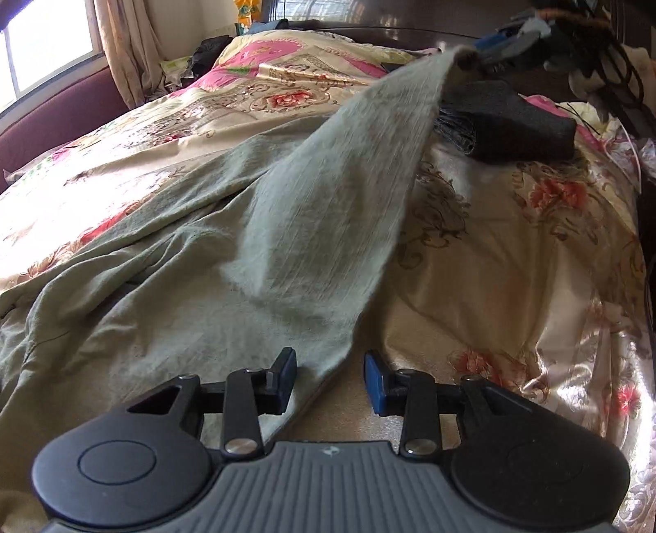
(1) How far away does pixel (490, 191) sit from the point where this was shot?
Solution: 29.4 cm
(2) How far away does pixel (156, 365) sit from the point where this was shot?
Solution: 16.2 cm
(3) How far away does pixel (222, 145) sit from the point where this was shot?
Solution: 42.4 cm
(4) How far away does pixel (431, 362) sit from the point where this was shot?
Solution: 15.5 cm
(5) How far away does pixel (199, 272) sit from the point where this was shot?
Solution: 21.6 cm
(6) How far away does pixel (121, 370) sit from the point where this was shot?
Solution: 15.6 cm
